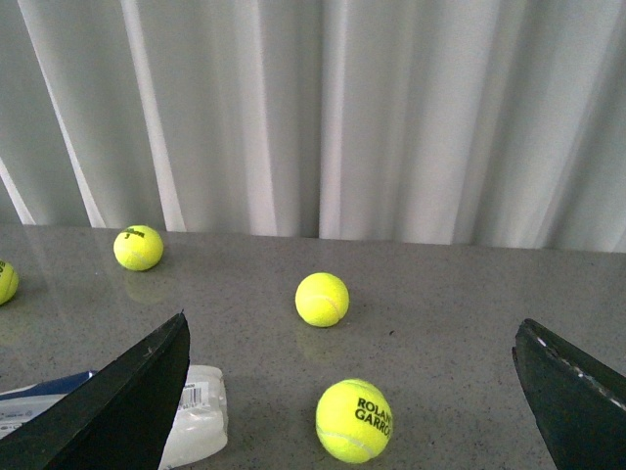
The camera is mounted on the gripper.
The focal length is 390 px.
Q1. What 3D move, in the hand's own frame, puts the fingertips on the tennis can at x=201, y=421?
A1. left: 104 mm, then down: 228 mm, then forward: 131 mm

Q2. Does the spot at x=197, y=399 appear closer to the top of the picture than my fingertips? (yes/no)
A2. no

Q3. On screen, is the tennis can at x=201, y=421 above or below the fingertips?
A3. below

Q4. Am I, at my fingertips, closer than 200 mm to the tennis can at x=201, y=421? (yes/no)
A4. no

